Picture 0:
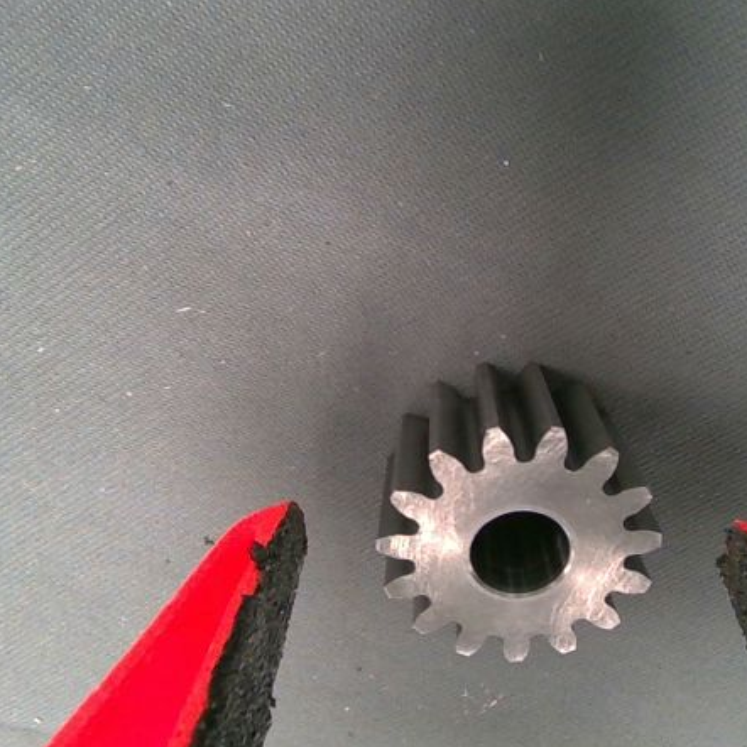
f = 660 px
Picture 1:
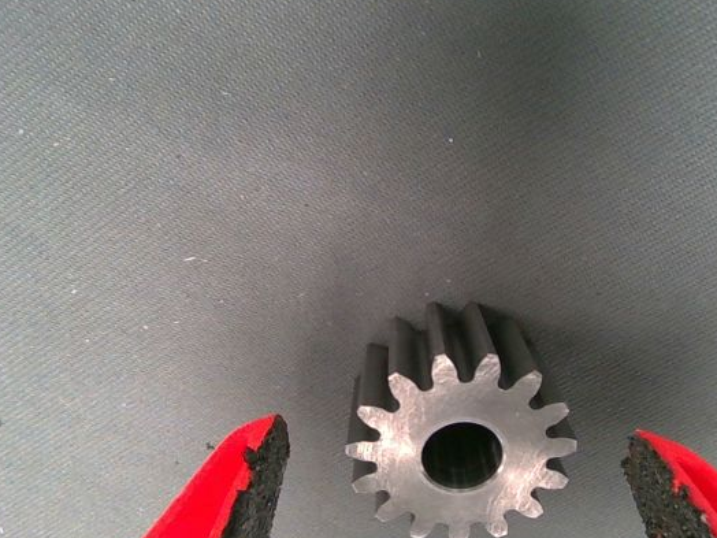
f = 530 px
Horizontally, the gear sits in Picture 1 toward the right.
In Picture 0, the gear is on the right.
